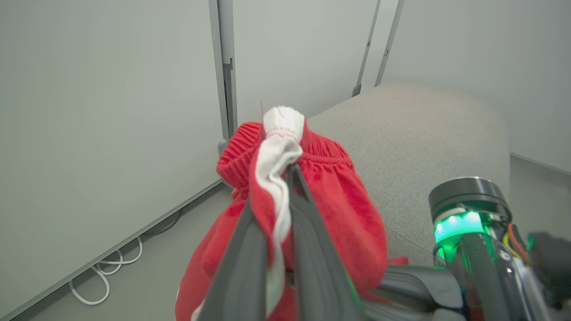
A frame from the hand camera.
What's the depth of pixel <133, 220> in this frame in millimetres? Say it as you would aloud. Five hundred ninety-nine millimetres
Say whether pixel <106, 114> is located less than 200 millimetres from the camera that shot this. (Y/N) N
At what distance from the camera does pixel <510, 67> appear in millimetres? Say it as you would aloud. Nine hundred sixty millimetres
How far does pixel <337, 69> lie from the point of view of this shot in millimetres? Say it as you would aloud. One thousand two hundred fourteen millimetres
